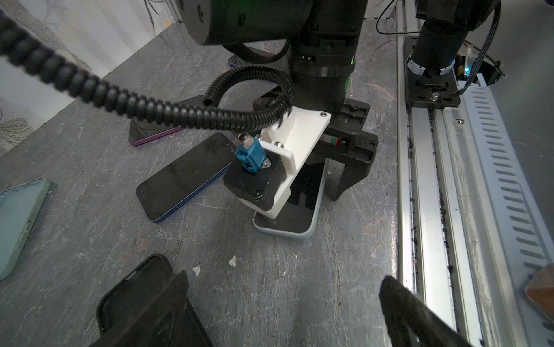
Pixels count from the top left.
1. How far off is the black case @ column 134, row 300 from whoever took this picture? [mm]
The black case @ column 134, row 300 sits about 205 mm away.
2. What's the depth of pixel column 319, row 103 in this frame? [mm]
The depth is 160 mm.
3. How far would I have to move to get from the blue-edged phone @ column 182, row 180 to pixel column 415, row 260 in a straight line? [mm]
299 mm or so.
4. Looking at this photo, what's the depth of the purple-edged phone @ column 156, row 132? [mm]
Looks like 344 mm.
5. Is the camera more than 100 mm away from the blue-edged phone @ column 182, row 180?
yes
6. Taking pixel column 238, row 40 as the closer one, how much farther is pixel column 166, row 20? [mm]
594 mm, approximately.
7. Need depth of pixel column 414, row 30 from the camera. [mm]
It's 428 mm away.
8. How far does the camera sit from pixel column 366, row 147? [mm]
174 mm.
